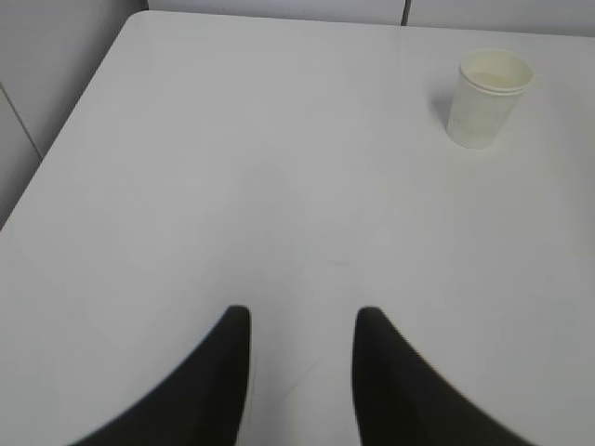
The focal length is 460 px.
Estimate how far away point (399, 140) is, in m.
0.512
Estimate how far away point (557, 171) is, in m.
0.478
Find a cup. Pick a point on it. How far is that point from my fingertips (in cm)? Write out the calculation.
Where the fingertips would meet: at (306, 328), depth ≈ 12.0 cm
Cup: at (495, 78), depth ≈ 49.5 cm
Ahead = object depth − fingertip depth = 49.5 − 12.0 = 37.5 cm
Right of the fingertips ≈ 20.9 cm
Down from the fingertips ≈ -17.1 cm
Straight-line distance = √(ahead² + right² + down²) = √(37.5² + 20.9² + (-17.1)²) = 46.2 cm
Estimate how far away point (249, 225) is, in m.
0.437
